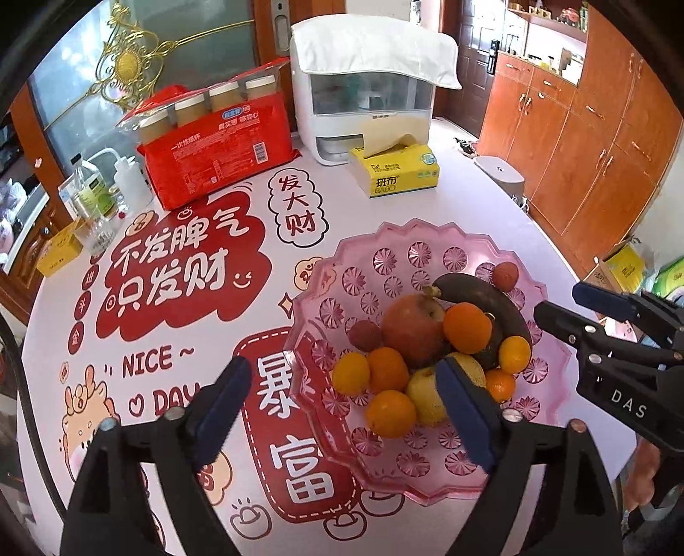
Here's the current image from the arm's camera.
* **the spot at 265,279-the spot at 376,362 closer to camera:** The spot at 376,362
* **straight-line distance the spot at 323,124 to the spot at 376,362:** 380 millimetres
* **farther-by the spot at 464,174 vs the spot at 323,124:** 82 millimetres
